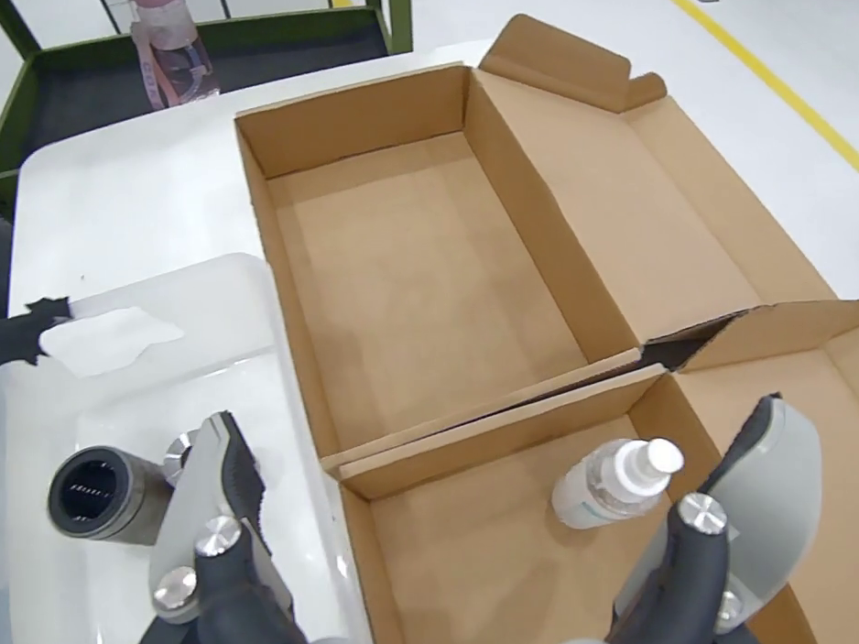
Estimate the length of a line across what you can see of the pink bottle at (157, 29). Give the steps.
True size ~ 9.2 cm
Opposite edges: (132, 37), (191, 19)
Apparent size = sqrt((191 - 132)**2 + (37 - 19)**2) = 62 px
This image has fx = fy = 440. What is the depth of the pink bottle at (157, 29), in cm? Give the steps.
Depth = focal length * true size / apparent size = 440 * 9.2 / 62 = 65.3 cm
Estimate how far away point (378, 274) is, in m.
0.38
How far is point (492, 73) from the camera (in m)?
0.40
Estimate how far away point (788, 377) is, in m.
0.32
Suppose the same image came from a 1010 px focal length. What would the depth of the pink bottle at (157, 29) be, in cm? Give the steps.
Depth = focal length * true size / apparent size = 1010 * 9.2 / 62 = 149.9 cm
